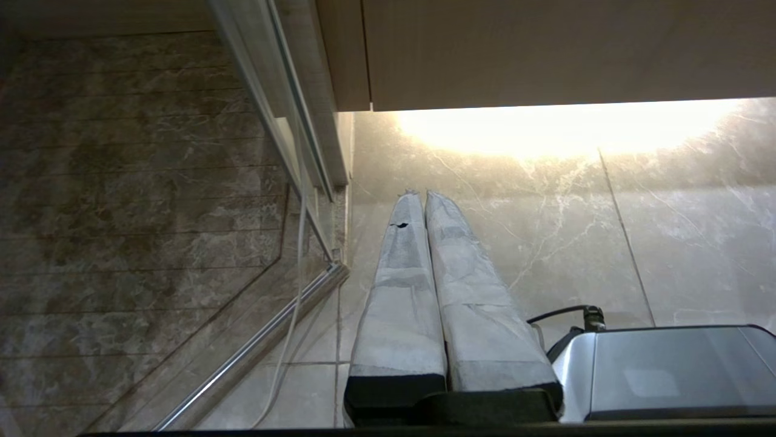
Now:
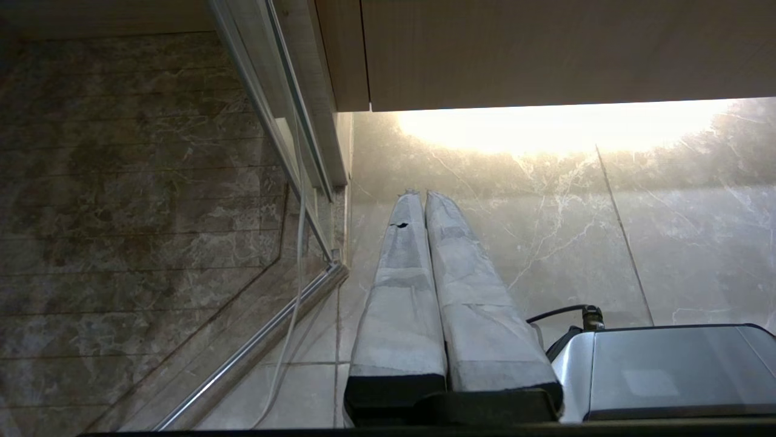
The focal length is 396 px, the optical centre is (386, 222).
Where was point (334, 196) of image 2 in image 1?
[335, 196]
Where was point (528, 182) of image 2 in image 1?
[529, 182]
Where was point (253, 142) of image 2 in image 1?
[254, 142]
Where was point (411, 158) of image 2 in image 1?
[412, 158]
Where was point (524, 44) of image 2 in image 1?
[525, 43]
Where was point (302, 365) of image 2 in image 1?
[303, 364]
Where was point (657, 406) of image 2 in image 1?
[658, 407]
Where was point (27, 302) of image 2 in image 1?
[28, 302]
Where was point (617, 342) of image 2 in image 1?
[618, 342]
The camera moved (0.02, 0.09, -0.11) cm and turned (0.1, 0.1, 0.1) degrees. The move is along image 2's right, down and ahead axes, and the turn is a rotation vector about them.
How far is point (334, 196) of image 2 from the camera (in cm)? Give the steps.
Same point in image 1: (335, 196)
Lens distortion: small
With the camera's turn undone = (335, 196) rotated by (-0.1, -0.1, -0.1) degrees = (334, 197)
Parallax in y = 197 - 196 = 1 px, too small to triangulate
Depth ≈ 76.5 cm
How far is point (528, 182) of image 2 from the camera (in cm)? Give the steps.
Same point in image 1: (529, 182)
Lens distortion: small
With the camera's turn undone = (529, 182) rotated by (-0.1, -0.1, -0.1) degrees = (528, 182)
Parallax in x = 528 - 528 = 0 px, too small to triangulate
Depth ≈ 82.9 cm
